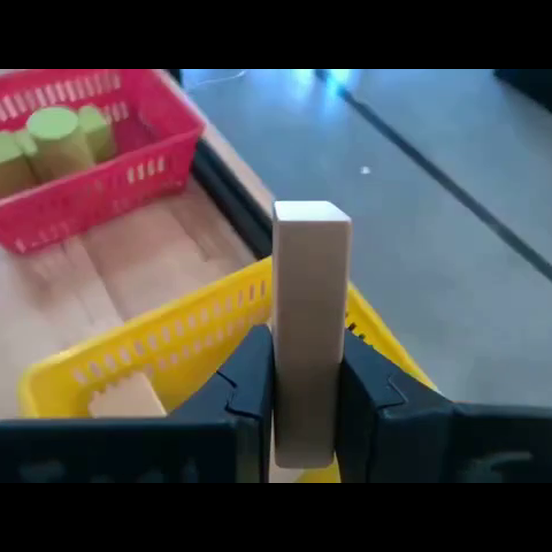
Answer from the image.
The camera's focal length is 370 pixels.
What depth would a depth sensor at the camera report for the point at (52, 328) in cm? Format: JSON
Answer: {"result_cm": 21.4}
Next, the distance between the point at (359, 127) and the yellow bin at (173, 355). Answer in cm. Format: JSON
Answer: {"result_cm": 162.6}
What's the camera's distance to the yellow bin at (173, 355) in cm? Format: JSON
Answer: {"result_cm": 19.5}
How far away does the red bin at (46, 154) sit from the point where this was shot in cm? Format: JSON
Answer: {"result_cm": 22.7}
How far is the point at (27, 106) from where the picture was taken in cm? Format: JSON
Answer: {"result_cm": 25.8}
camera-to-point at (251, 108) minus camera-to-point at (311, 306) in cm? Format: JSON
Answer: {"result_cm": 148.0}
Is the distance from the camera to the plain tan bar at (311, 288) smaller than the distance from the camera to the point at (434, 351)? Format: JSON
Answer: {"result": true}
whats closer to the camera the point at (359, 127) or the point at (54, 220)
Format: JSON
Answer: {"result": "point at (54, 220)"}
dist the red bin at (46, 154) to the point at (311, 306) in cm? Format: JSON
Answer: {"result_cm": 23.1}
